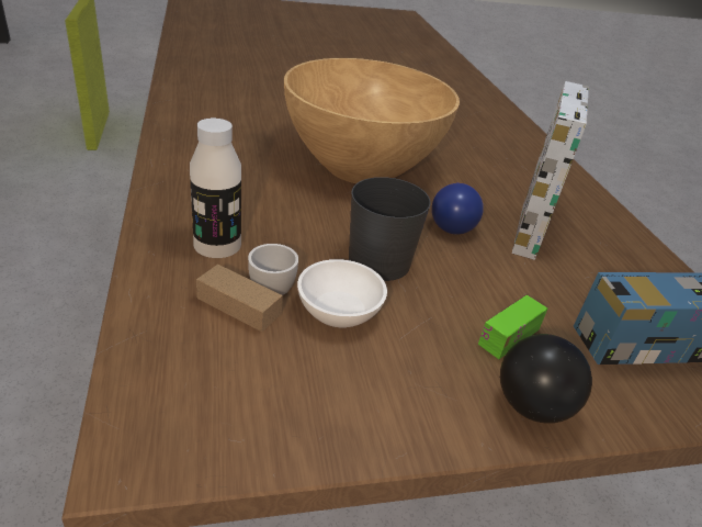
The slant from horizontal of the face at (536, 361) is 37 degrees.
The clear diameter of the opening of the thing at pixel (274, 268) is 4 cm.
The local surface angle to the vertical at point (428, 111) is 22 degrees.
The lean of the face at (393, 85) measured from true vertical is 15 degrees.
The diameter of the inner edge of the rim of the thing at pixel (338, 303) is 7 cm.
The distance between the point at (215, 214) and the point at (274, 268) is 7 cm.
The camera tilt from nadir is 54 degrees.
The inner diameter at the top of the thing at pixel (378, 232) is 7 cm.
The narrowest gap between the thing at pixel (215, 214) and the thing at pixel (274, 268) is 4 cm.
